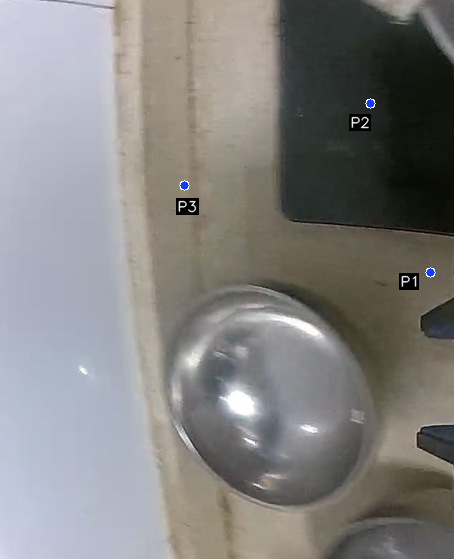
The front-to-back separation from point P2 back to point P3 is 68 mm.
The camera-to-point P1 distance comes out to 239 mm.
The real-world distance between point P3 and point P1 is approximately 144 mm.
